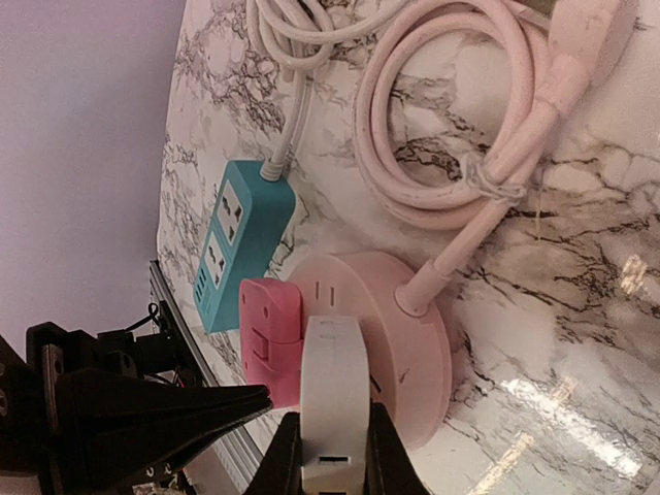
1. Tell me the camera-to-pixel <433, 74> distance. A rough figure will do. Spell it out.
thirteen centimetres
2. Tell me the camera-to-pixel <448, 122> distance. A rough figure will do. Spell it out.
thirteen centimetres
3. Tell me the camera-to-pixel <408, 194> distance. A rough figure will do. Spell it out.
fourteen centimetres
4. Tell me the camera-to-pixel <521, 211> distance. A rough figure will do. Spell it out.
eleven centimetres
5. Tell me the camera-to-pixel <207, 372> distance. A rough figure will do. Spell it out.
forty-two centimetres
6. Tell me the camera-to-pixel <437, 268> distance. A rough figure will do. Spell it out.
eleven centimetres
